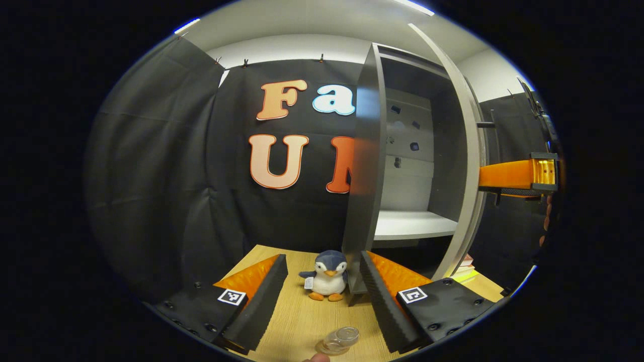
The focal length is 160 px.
Q1. I want to know how far the spot at pixel (x=424, y=286) is from the camera. Use mm.
A1. The picture puts the spot at pixel (x=424, y=286) at a depth of 66 mm.

Q2. Please verify whether the lens is less than 400 mm from the spot at pixel (x=303, y=133). Write 1 for yes and 0 for no.
A2. 0

Q3. Roughly how far is the cabinet @ (x=402, y=151) from the toy penguin @ (x=327, y=275) in the actual scene, in mm?
A3. The 3D distance between the cabinet @ (x=402, y=151) and the toy penguin @ (x=327, y=275) comes to 615 mm.

Q4. how far away is the spot at pixel (x=424, y=286) from the spot at pixel (x=317, y=139)
Use mm.
A4. A string stretched from the spot at pixel (x=317, y=139) to the spot at pixel (x=424, y=286) would measure 813 mm.

Q5. Is the camera more than 600 mm away from the toy penguin @ (x=327, y=275)? Write 1 for yes and 0 for no.
A5. 0

Q6. What distance is there between the spot at pixel (x=313, y=154) and the spot at pixel (x=412, y=139), in mm?
A6. distance from the spot at pixel (x=313, y=154) to the spot at pixel (x=412, y=139) is roughly 485 mm

